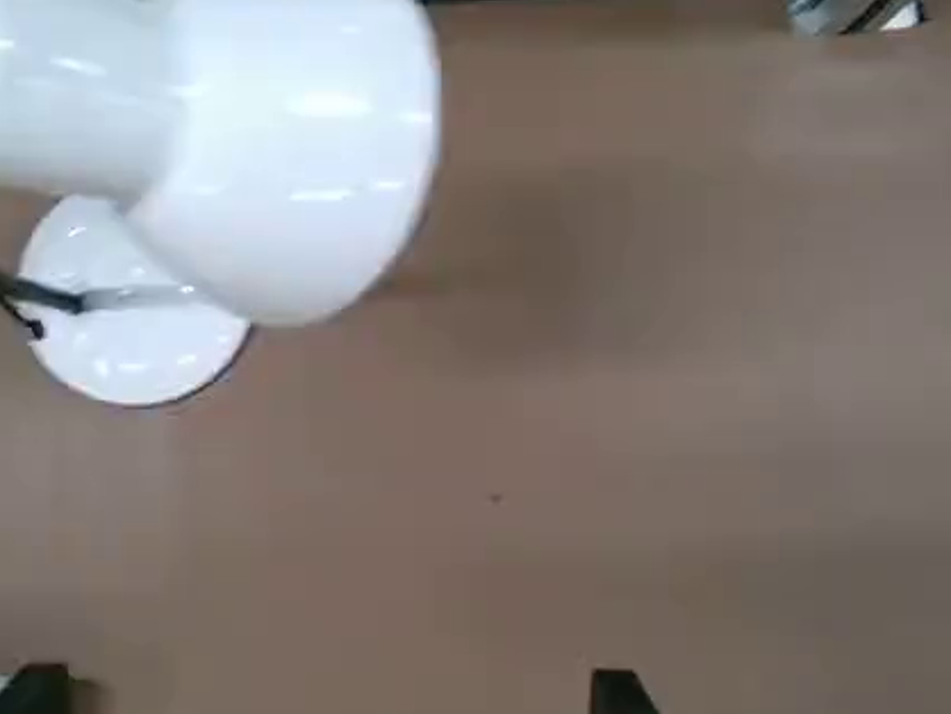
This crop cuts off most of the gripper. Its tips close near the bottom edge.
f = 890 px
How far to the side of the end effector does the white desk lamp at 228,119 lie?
Left by 0.032 m.
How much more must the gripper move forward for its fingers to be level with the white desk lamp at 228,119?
0.083 m.
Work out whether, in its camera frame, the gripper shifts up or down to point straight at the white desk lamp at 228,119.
Up.
